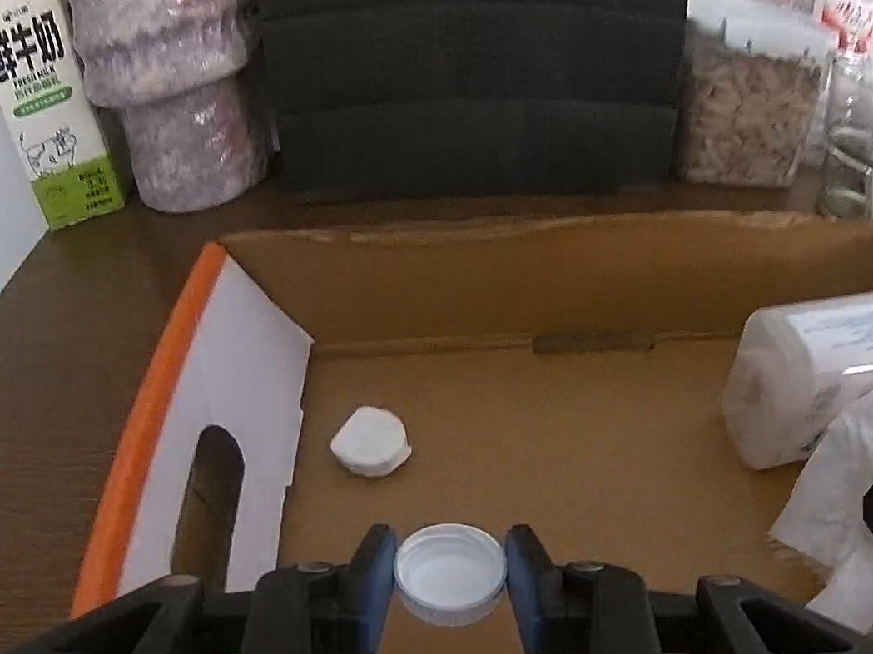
Operator: Going by the picture, should the milk carton at (42, 96) be shifted right or left to make it less off-centre?
1: right
2: left
Robot: 1
Operator: To put a marker next to the white bottle cap at (451, 573) on the side farthest from the crumpled white tissue, should it go on the left or right of the white bottle cap at (451, 573) in the photo?
1: right
2: left
Robot: 2
Operator: Would turning the camera right reduce the error in centring the crumpled white tissue?
1: no
2: yes
Robot: 2
Operator: Sliding the white bottle cap at (451, 573) straight sideways in the image until it meets the white plastic bottle at (832, 380), which direction would it travel: left or right?
1: left
2: right
Robot: 2
